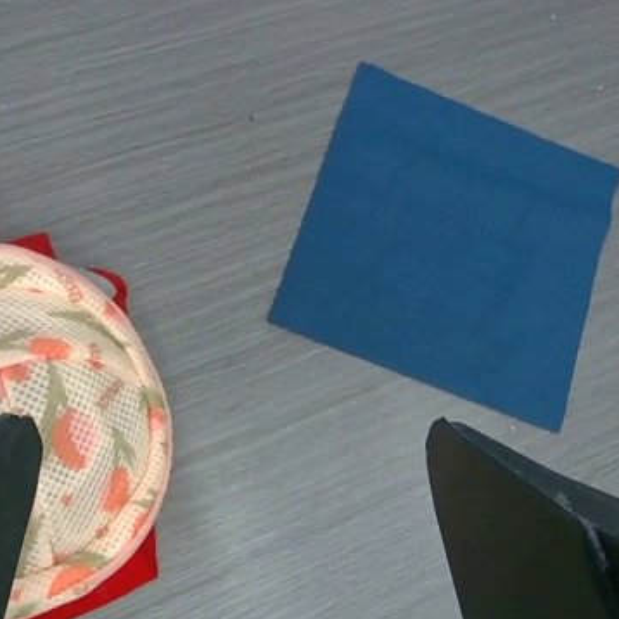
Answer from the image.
Q1. How far does the red sheet at [134, 571] lie from the point of view of this shot in millimeters? Answer in a sentence.
A1. That's 361 mm.

Q2. Could you tell me whether the paper napkin at [445, 268] would fit into a gap 400 mm wide? Reply YES or NO.
A2. YES

Q3. How far apart, point to point, are the red sheet at [134, 571] and the paper napkin at [445, 268] in millimeters? Tell me briefly.
A3. approx 268 mm

Q4. Please report the distance between the lens and the paper napkin at [445, 268]. (Unit: millimeters) Tell me briefly.
A4. Around 443 mm.

